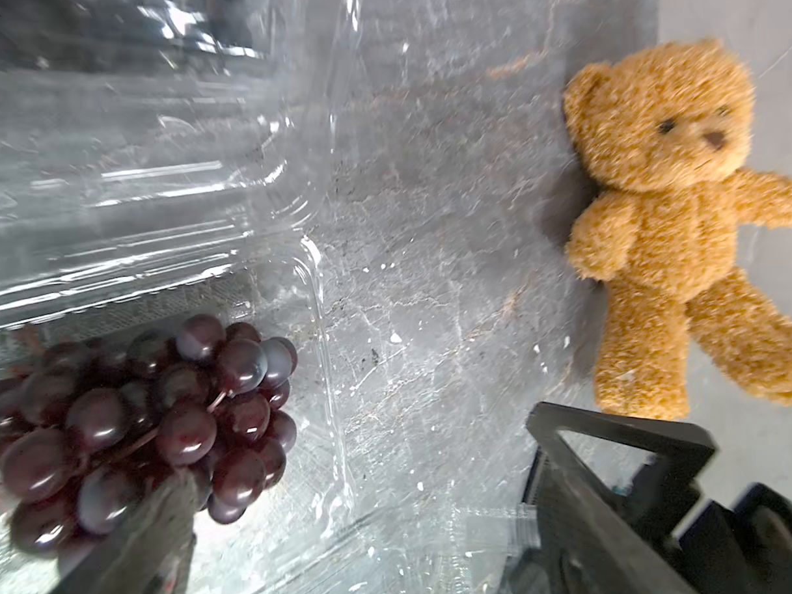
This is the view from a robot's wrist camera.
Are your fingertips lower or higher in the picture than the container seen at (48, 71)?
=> lower
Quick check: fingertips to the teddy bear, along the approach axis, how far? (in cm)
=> 28.2 cm
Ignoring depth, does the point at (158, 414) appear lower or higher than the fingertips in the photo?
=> higher
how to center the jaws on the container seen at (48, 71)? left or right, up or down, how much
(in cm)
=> left 12.9 cm, then up 7.1 cm
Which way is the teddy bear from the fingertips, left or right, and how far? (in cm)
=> right 22.2 cm
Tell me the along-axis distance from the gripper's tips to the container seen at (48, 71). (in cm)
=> 12.5 cm
